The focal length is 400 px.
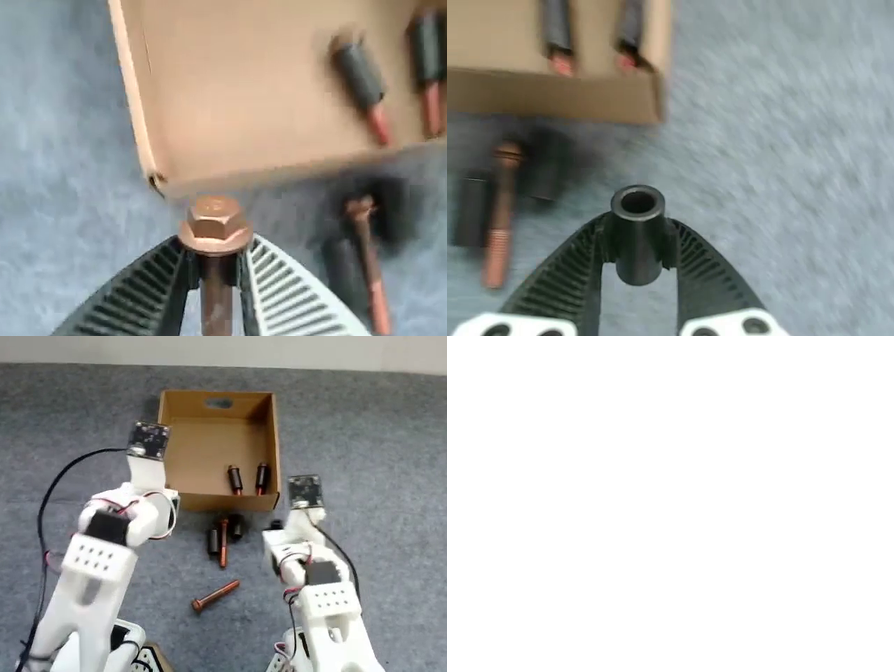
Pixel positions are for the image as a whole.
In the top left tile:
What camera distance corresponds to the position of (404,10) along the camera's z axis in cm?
24.0

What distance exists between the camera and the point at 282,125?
22.9cm

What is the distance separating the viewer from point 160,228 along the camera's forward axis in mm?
219

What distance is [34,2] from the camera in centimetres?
24.5

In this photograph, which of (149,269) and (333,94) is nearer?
(149,269)

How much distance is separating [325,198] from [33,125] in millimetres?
171

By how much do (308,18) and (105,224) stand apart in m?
0.168

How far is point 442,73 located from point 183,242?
0.180 metres

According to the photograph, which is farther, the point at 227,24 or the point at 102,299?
the point at 227,24

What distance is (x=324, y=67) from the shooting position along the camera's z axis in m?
0.235

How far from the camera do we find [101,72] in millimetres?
237

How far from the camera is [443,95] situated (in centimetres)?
22.5

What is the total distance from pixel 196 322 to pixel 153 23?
0.562 feet

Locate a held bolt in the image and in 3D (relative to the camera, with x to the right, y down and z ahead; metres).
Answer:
(215,226), at (-0.002, 0.017, 0.114)

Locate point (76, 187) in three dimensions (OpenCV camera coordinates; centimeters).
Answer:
(-8.2, 1.1, 22.4)

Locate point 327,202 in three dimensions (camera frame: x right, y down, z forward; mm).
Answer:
(58, 19, 222)

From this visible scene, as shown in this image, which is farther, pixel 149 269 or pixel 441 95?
pixel 441 95

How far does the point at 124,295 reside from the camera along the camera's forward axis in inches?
3.70
